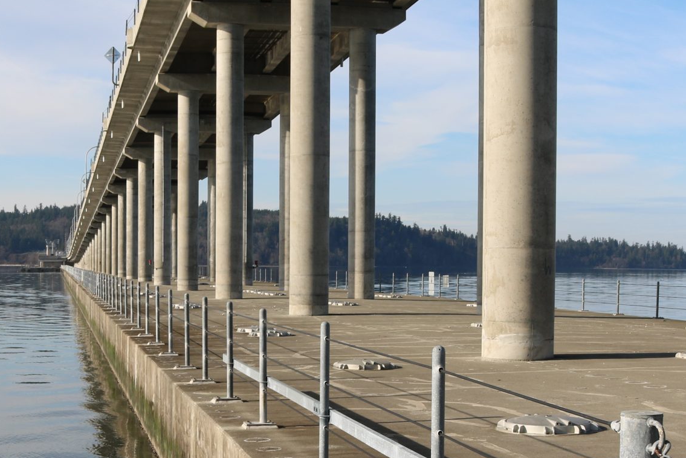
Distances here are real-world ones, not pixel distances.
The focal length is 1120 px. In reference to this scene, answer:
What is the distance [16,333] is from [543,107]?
107ft

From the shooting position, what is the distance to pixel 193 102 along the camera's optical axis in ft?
166

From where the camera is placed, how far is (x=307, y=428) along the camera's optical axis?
33.2ft

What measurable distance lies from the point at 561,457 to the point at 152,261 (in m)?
67.7

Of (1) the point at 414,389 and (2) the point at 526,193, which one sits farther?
(2) the point at 526,193

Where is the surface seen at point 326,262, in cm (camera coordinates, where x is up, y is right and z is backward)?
(-89, -45, -2904)

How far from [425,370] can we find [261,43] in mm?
38741

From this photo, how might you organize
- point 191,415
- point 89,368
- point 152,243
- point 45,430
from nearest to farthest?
point 191,415
point 45,430
point 89,368
point 152,243

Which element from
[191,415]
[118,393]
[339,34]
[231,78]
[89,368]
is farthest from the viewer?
[339,34]

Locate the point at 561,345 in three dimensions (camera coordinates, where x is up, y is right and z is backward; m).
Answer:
(-1.95, 3.62, -18.90)

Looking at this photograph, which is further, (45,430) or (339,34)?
(339,34)

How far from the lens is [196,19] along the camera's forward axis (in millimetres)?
38057

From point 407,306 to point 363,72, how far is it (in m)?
9.42

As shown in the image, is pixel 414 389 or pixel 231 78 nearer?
pixel 414 389

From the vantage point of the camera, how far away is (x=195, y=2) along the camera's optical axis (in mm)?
38105

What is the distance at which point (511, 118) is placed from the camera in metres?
16.0

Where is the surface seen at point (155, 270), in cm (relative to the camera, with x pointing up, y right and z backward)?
(-231, -1046, -6172)

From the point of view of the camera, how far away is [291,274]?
29514 millimetres

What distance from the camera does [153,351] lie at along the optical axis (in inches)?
771

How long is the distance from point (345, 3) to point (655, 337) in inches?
892

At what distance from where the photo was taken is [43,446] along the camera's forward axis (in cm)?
1818

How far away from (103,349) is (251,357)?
19.4m

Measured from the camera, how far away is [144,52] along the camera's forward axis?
158 feet
